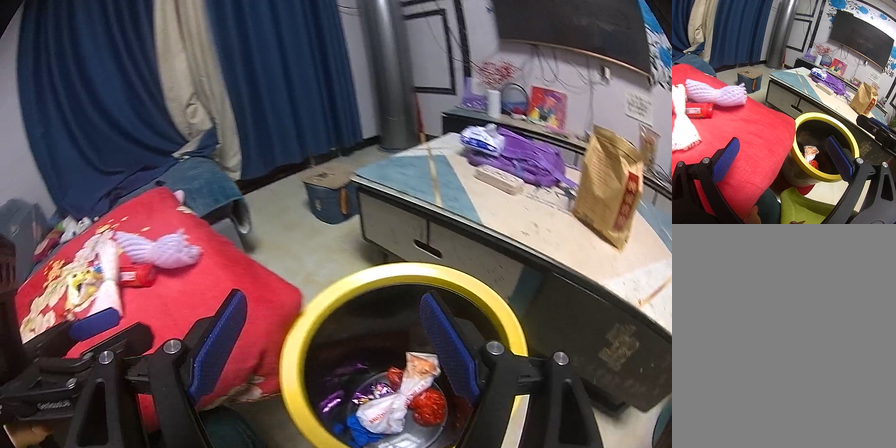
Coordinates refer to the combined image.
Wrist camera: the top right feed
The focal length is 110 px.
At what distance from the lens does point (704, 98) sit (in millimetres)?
174

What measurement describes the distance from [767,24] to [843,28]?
1544 millimetres

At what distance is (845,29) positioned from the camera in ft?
4.14

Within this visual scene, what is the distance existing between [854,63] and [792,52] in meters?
1.37

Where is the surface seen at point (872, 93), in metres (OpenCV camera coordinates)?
(0.662, -0.133, 0.578)

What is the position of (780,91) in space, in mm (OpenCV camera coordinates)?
(-29, -159, 839)

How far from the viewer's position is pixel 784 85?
0.78 metres

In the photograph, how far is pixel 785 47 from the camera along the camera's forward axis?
2044mm

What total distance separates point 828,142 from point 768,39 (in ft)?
8.36

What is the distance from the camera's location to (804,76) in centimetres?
100.8

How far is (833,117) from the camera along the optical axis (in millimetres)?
666

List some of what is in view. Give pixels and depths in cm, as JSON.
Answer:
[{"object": "red blanket", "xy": [750, 131], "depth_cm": 19.0}, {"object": "tissue pack", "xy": [818, 73], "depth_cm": 95.1}, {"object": "coffee table", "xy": [838, 103], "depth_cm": 74.6}, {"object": "yellow-rimmed bin", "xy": [853, 138], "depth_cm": 35.0}, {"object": "blue stool", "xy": [750, 79], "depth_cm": 116.8}, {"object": "brown paper bag", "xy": [864, 99], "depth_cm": 63.4}]

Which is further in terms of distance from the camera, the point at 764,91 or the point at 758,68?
the point at 758,68

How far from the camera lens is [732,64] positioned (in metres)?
1.69

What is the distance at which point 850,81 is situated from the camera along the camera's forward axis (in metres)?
1.64

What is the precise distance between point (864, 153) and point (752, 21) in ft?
8.09

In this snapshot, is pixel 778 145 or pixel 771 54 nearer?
pixel 778 145

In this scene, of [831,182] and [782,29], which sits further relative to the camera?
[782,29]
